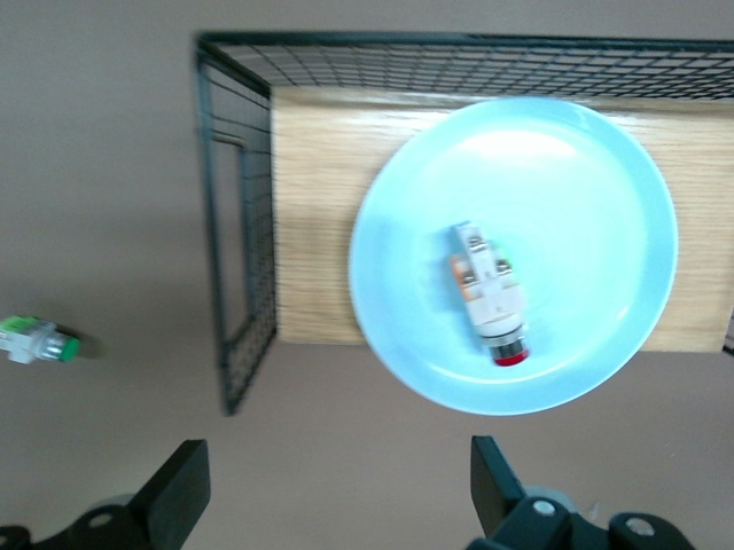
Query: What distance is there between the pale-blue plate at (574, 172) and the surface at (712, 385) (centimeters)?
Result: It's about 37.6 cm.
Query: How far does the red button at (492, 292) sit from the surface at (280, 228) (centimeters)?
Result: It's about 12.7 cm.
Query: From this vantage point, how far off is the pale-blue plate at (574, 172) (centimeters)?
Result: It's 25.1 cm away.
Query: Is the surface at (186, 280) in front of the red button at (492, 292), as seen from the camera? Yes or no?
Result: no
Query: How far away from the viewer does the surface at (280, 228) sit (centimeters)?
Result: That's 26.3 cm.
Query: How far is the surface at (176, 101) to the surface at (186, 280) (centimeters)?
Result: That's roughly 16.6 cm.
Query: Is the surface at (304, 323) in front of the surface at (228, 481), as seen from the camera? Yes or no?
Result: yes
Query: In terms of distance to the camera, which is greater: the surface at (712, 385) or the surface at (643, 189)?
Result: That's the surface at (712, 385).
